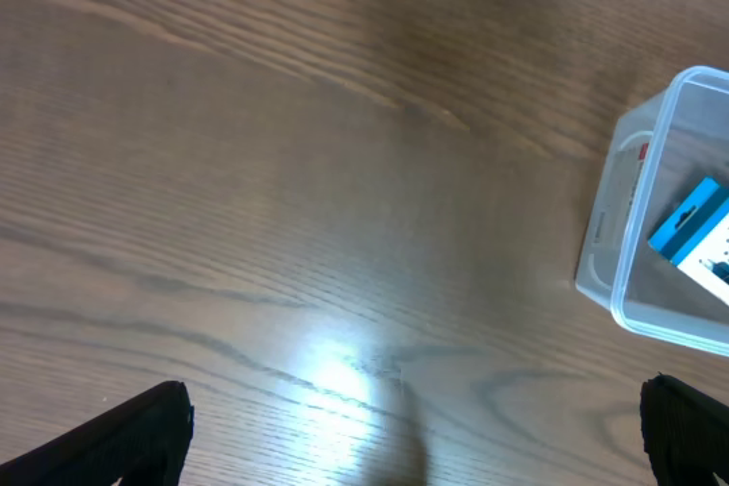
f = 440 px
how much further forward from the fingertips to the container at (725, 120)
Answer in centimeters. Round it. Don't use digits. Thirty centimetres
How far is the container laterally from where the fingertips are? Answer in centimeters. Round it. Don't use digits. Twenty-five centimetres right
